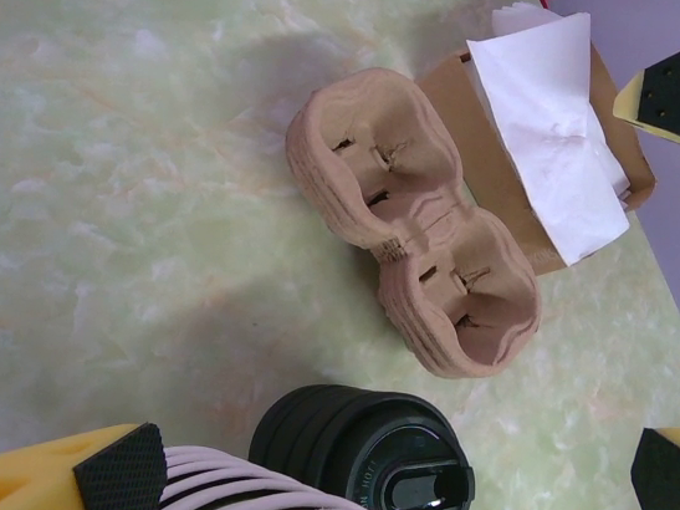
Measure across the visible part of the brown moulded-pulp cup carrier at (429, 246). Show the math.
Real size ≈ 20.9 cm
Edge pixels: (327, 87), (505, 364)
Size in pixels = sqrt((505 - 327)^2 + (364 - 87)^2) = 329 px
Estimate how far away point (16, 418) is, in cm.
24.1
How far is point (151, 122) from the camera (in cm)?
30.7
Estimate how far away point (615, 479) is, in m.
0.473
